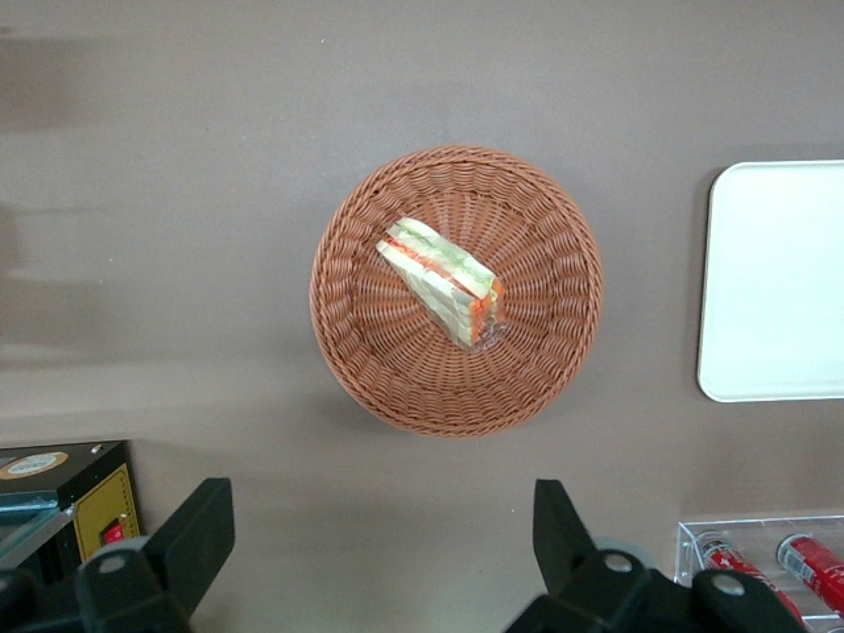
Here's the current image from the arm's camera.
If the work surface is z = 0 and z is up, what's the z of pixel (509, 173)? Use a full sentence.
Pixel (509, 173) is 4.7 cm above the work surface.
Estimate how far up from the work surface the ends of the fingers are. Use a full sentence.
The tool tip's height over the work surface is 41.1 cm.
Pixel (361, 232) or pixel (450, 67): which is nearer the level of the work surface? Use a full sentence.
The one that's lower is pixel (450, 67).
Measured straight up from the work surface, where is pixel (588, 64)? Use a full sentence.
Pixel (588, 64) is 0.0 cm above the work surface.
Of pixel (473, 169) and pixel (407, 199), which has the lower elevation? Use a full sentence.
The one that's lower is pixel (407, 199).
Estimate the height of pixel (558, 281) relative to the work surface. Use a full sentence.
Pixel (558, 281) is 2.1 cm above the work surface.
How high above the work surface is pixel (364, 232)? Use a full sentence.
Relative to the work surface, the height of pixel (364, 232) is 2.3 cm.
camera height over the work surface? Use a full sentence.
The camera is 56.3 cm above the work surface.
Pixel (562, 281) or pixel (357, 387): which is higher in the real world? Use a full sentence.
The one that's higher is pixel (357, 387).
